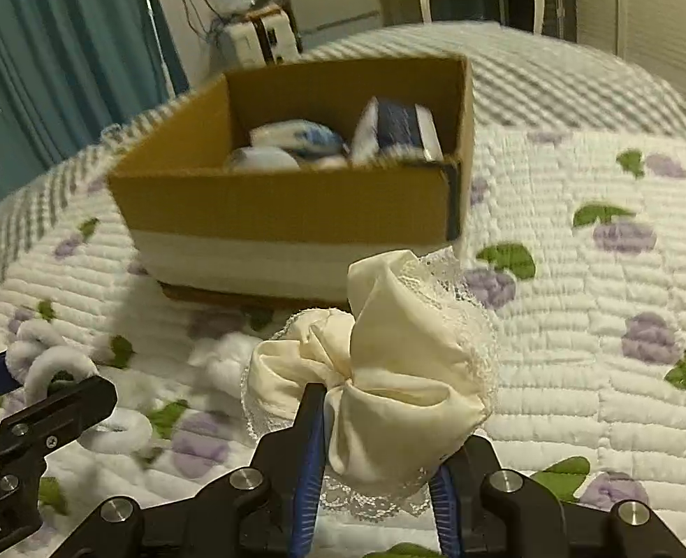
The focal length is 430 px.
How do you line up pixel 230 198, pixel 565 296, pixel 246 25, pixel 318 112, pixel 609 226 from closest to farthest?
pixel 230 198 → pixel 565 296 → pixel 609 226 → pixel 318 112 → pixel 246 25

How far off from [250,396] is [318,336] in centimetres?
2.7

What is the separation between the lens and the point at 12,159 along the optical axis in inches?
61.32

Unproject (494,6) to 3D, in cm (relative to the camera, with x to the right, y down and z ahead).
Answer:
(84.1, -157.4, 200.6)

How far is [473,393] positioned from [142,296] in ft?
0.978

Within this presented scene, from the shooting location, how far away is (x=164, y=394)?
254mm

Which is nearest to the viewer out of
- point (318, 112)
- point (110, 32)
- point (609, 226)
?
point (609, 226)

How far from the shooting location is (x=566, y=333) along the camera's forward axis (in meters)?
0.217

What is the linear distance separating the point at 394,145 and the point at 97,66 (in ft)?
7.083

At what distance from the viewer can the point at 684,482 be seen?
141 mm

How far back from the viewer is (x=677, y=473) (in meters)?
0.145

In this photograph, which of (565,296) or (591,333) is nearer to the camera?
(591,333)

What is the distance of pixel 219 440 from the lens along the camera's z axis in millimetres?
223

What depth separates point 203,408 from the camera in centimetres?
24.1

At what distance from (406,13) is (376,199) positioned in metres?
2.044

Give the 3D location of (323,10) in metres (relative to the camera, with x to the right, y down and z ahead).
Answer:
(-0.104, -1.152, 1.595)

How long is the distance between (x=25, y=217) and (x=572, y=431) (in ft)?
2.059

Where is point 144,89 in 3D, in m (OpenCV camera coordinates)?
(-1.022, -0.954, 1.874)

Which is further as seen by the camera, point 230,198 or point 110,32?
point 110,32

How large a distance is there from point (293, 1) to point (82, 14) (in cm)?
105.8

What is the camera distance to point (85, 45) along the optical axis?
1608 millimetres

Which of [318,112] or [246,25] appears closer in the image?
[318,112]

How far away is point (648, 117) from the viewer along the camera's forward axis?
0.350m
